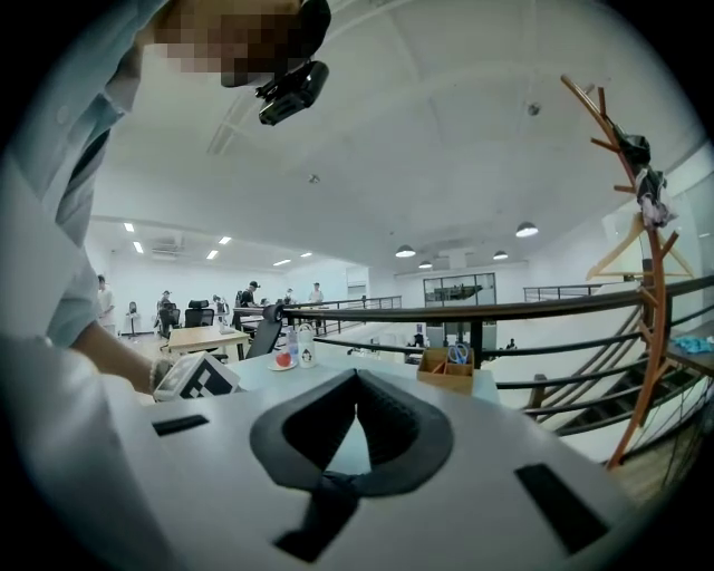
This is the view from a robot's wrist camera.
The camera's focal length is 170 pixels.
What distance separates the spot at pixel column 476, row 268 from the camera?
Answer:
about 5.72 m
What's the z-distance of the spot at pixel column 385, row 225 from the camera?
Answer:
about 4.97 m
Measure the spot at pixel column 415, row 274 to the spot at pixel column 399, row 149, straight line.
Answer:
about 4.94 m
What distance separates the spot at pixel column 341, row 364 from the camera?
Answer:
about 0.87 m
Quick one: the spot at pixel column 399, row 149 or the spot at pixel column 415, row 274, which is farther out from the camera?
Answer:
the spot at pixel column 415, row 274
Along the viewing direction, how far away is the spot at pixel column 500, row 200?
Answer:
about 3.24 m
